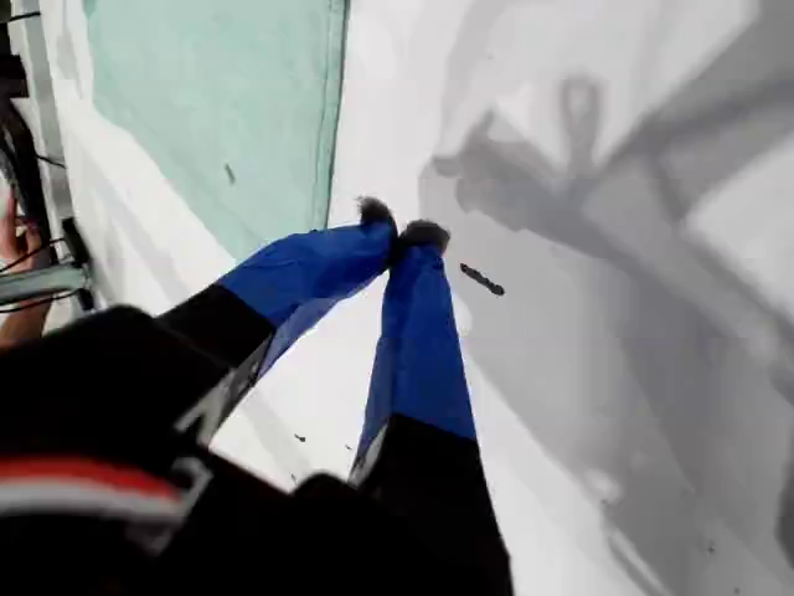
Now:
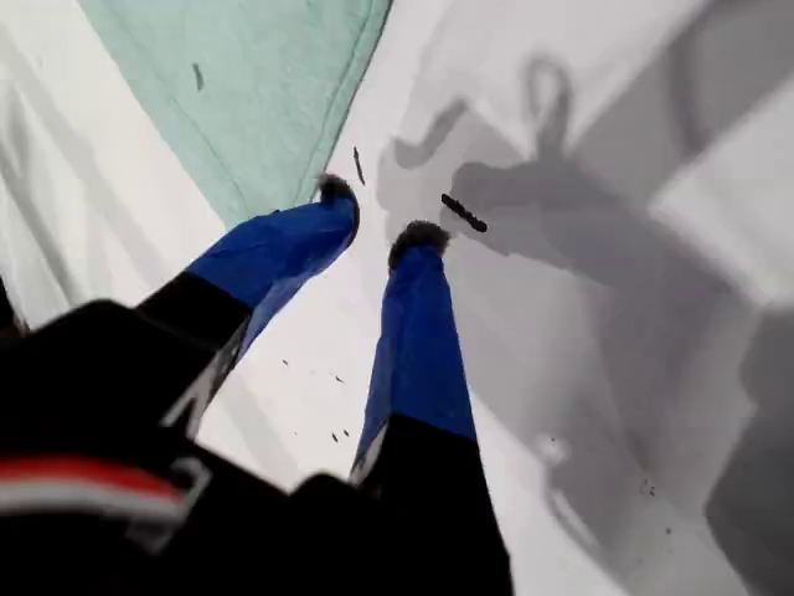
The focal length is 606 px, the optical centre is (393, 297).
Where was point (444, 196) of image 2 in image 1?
[463, 266]
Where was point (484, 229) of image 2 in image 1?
[502, 292]
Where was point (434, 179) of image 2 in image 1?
[452, 252]
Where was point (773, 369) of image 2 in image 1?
out of view
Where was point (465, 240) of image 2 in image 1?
[487, 306]
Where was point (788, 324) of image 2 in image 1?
out of view
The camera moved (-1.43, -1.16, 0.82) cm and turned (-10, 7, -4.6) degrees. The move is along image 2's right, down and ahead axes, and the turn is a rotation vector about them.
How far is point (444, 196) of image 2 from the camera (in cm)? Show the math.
Same point in image 1: (463, 266)
Lens distortion: small
With the camera's turn undone = (463, 266) rotated by (10, -7, 4.6) degrees = (396, 161)
Parallax in x = 396 - 444 = -48 px
Pixels from centre = 396 - 393 = 3 px
Depth = (focal length × move right - pixels from centre × move ahead) / parallax = (606 × (-1.43) - 3 × 0.82) / (-48) = (-866.58 - 2.46) / (-48) = -869.04 / (-48) = 18.1 cm
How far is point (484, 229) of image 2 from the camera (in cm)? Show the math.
Same point in image 1: (502, 292)
Lens distortion: small
With the camera's turn undone = (502, 292) rotated by (10, -7, 4.6) degrees = (432, 192)
Parallax in x = 432 - 484 = -52 px
Pixels from centre = 432 - 393 = 39 px
Depth = (focal length × move right - pixels from centre × move ahead) / parallax = (606 × (-1.43) - 39 × 0.82) / (-52) = (-866.58 - 31.98) / (-52) = -898.56 / (-52) = 17.3 cm
